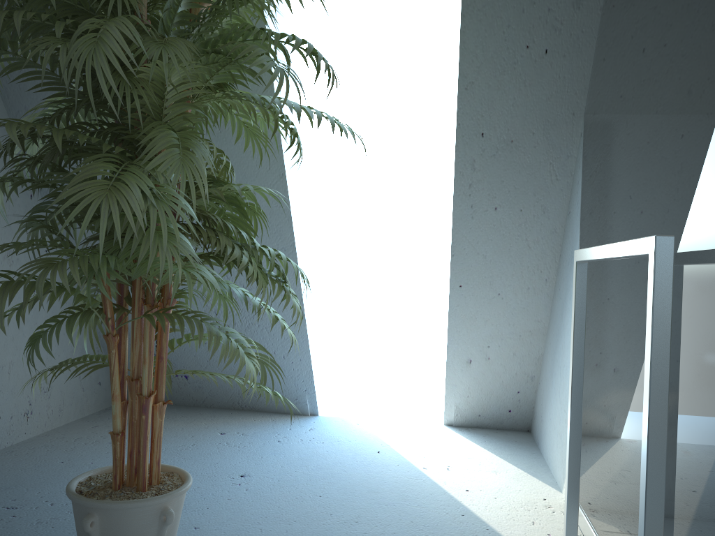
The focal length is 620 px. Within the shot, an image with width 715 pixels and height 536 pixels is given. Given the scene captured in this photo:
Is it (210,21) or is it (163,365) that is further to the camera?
(163,365)

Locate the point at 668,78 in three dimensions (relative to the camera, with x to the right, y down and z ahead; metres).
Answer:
(0.66, -0.40, 1.32)

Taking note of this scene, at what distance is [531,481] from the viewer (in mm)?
2394

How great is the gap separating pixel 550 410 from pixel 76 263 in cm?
206

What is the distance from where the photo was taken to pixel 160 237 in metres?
1.11

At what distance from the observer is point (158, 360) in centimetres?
150

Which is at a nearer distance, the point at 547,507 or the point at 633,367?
the point at 633,367

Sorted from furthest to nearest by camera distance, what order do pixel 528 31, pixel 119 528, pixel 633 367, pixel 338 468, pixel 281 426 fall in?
pixel 281 426 > pixel 338 468 > pixel 528 31 > pixel 633 367 > pixel 119 528

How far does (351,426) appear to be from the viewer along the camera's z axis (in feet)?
10.3

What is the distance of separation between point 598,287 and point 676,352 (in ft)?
2.20

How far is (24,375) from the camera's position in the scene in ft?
8.68

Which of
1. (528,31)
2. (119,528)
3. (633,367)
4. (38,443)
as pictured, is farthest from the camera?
(38,443)

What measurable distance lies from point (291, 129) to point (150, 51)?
1.49 ft

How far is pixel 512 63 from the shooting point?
6.87 feet

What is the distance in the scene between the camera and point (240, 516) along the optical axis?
76.7 inches

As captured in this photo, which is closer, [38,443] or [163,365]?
[163,365]

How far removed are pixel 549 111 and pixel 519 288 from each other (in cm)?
79

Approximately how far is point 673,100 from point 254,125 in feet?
3.89

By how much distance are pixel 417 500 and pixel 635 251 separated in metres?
1.38

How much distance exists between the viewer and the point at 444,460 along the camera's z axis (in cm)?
262

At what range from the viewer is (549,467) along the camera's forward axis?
2.56 meters

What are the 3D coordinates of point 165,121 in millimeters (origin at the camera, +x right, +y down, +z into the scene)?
(-436, -333, 1404)

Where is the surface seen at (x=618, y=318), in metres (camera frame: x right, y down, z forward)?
(0.69, 0.13, 1.63)
